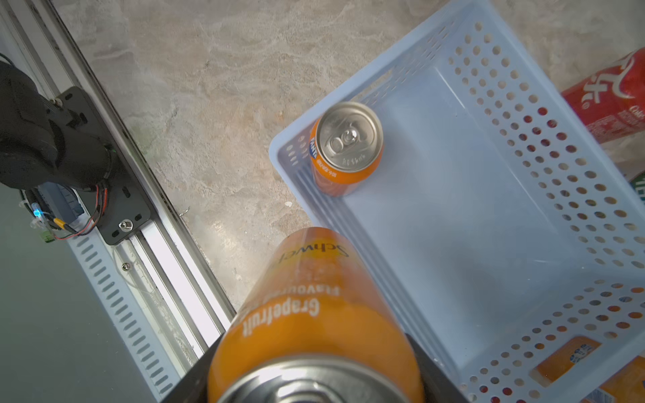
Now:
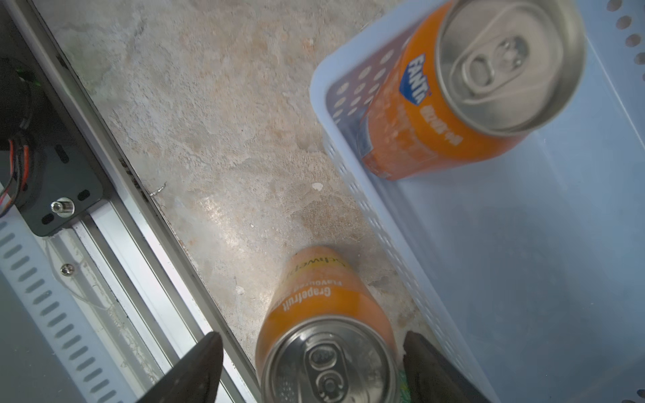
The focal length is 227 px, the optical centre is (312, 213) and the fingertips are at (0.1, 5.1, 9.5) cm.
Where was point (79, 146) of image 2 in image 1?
[136, 187]
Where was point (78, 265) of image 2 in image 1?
[132, 263]
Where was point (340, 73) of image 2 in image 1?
[284, 143]
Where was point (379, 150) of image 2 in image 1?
[318, 180]
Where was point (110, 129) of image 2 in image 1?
[154, 175]
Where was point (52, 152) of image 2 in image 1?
[120, 191]
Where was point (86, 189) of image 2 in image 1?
[139, 213]
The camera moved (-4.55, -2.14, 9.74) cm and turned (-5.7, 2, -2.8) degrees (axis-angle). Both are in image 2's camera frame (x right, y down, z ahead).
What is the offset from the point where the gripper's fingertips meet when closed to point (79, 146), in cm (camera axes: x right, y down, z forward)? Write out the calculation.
In image 1: (136, 187)
Lens distortion: small
With the camera's turn undone = (136, 187) rotated by (5.7, -2, 2.8) degrees = (122, 153)
Disparity in x = 122 - 79 = 43 px
Pixels from centre = 122 - 312 = -190 px
Depth = (focal length * move right - pixels from centre * move ahead) / disparity = (227 * (-4.55) - (-190) * 9.74) / 43 = (-1032.85 - (-1850.6)) / 43 = 817.75 / 43 = 19.0 cm
Right of the camera ≈ -19.6 cm
Down from the camera ≈ -5.3 cm
Offset = (right, down, depth) - fingertips = (-19.6, -5.3, 19.0) - (0.1, 5.1, 9.5) = (-19.7, -10.4, 9.5) cm
Would the fingertips close on that exact spot? no
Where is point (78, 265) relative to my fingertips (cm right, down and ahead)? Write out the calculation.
In image 1: (132, 263)
Lens distortion: small
With the camera's turn undone = (132, 263) rotated by (5.7, -2, 2.8) degrees = (120, 232)
Disparity in x = 120 - 78 = 42 px
Pixels from centre = 120 - 312 = -192 px
Depth = (focal length * move right - pixels from centre * move ahead) / disparity = (227 * (-4.55) - (-192) * 9.74) / 42 = (-1032.85 - (-1870.08)) / 42 = 837.23 / 42 = 19.9 cm
Right of the camera ≈ -20.6 cm
Down from the camera ≈ 4.2 cm
Offset = (right, down, depth) - fingertips = (-20.6, 4.2, 19.9) - (0.1, 5.1, 9.5) = (-20.7, -0.9, 10.4) cm
Would the fingertips close on that exact spot? no
